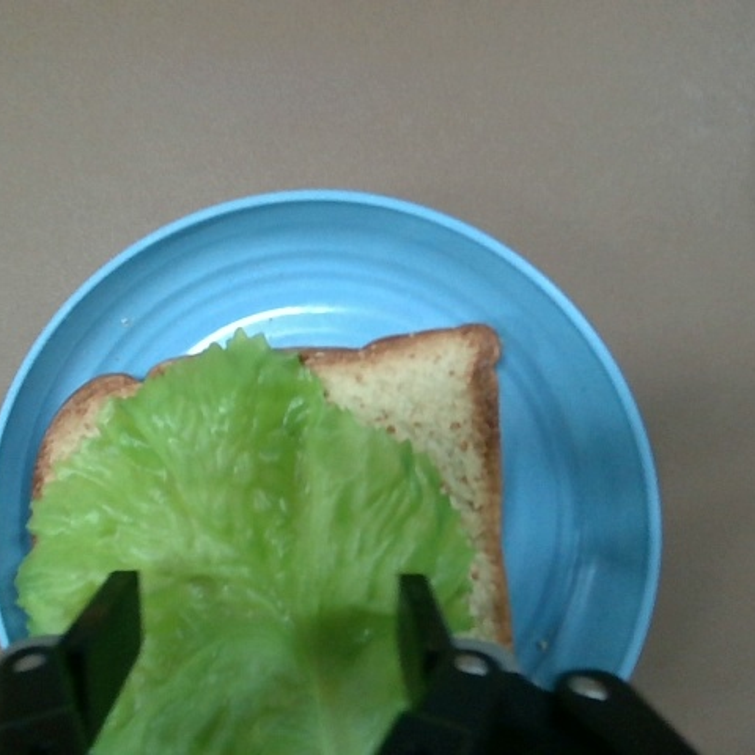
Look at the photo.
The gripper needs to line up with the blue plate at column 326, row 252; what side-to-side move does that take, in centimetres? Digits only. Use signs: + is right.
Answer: 1.5
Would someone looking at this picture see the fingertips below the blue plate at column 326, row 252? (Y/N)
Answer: Y
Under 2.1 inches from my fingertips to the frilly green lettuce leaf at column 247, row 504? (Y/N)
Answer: Y
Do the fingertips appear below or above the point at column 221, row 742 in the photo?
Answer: above
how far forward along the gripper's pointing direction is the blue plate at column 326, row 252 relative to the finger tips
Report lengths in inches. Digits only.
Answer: 1.6
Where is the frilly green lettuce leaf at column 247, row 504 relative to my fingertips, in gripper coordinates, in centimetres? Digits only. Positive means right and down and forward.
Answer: (-0.7, -2.5, 0.7)
